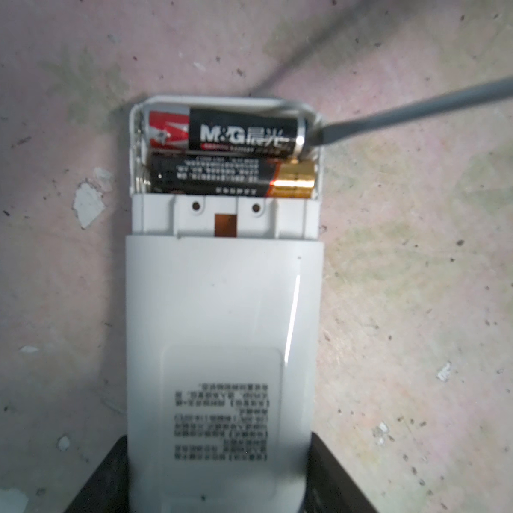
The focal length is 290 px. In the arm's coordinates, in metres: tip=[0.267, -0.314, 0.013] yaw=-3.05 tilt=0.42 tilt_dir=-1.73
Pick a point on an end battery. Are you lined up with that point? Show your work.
End battery: at (242, 133)
Spot straight below the gripper: (212, 447)
Offset right in the picture ≈ 0.006 m
Offset up in the picture ≈ 0.088 m
Picture right, in the arm's axes = (cos(yaw), sin(yaw)) = (cos(-3.05), sin(-3.05)) = (-0.996, -0.091)
Picture up, in the arm's axes = (-sin(yaw), cos(yaw)) = (0.091, -0.996)
Move = offset right · picture right + offset up · picture up = 0.006 · (-0.996, -0.091) + 0.088 · (0.091, -0.996) = (0.002, -0.088) m
New position = tip + move = (0.267, -0.314) + (0.002, -0.088) = (0.269, -0.402) m
Length of the move = √(0.002² + (-0.088)²) = 0.088 m
Lined up (within 0.02 m)? 0.088 ≥ 0.02, so no
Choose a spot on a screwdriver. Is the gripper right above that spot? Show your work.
Screwdriver: at (461, 101)
Spot straight below the gripper: (212, 447)
Offset right in the picture ≈ 0.087 m
Offset up in the picture ≈ 0.109 m
Picture right, in the arm's axes = (cos(yaw), sin(yaw)) = (cos(-3.05), sin(-3.05)) = (-0.996, -0.091)
Picture up, in the arm's axes = (-sin(yaw), cos(yaw)) = (0.091, -0.996)
Move = offset right · picture right + offset up · picture up = 0.087 · (-0.996, -0.091) + 0.109 · (0.091, -0.996) = (-0.077, -0.116) m
New position = tip + move = (0.267, -0.314) + (-0.077, -0.116) = (0.190, -0.430) m
Length of the move = √((-0.077)² + (-0.116)²) = 0.139 m
Lined up (within 0.02 m)? 0.139 ≥ 0.02, so no
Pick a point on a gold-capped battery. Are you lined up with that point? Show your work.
Gold-capped battery: at (216, 177)
Spot straight below the gripper: (212, 447)
Offset right in the picture ≈ -0.001 m
Offset up in the picture ≈ 0.077 m
Picture right, in the arm's axes = (cos(yaw), sin(yaw)) = (cos(-3.05), sin(-3.05)) = (-0.996, -0.091)
Picture up, in the arm's axes = (-sin(yaw), cos(yaw)) = (0.091, -0.996)
Move = offset right · picture right + offset up · picture up = -0.001 · (-0.996, -0.091) + 0.077 · (0.091, -0.996) = (0.008, -0.077) m
New position = tip + move = (0.267, -0.314) + (0.008, -0.077) = (0.275, -0.391) m
Length of the move = √(0.008² + (-0.077)²) = 0.077 m
Lined up (within 0.02 m)? 0.077 ≥ 0.02, so no
